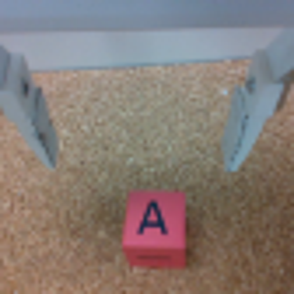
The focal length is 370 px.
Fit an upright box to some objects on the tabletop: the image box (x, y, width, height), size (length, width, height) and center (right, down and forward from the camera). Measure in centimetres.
red letter cube: [122, 192, 64, 78], [3.5, 3.3, 3.5], [0.6, 5.2, 22.2] cm

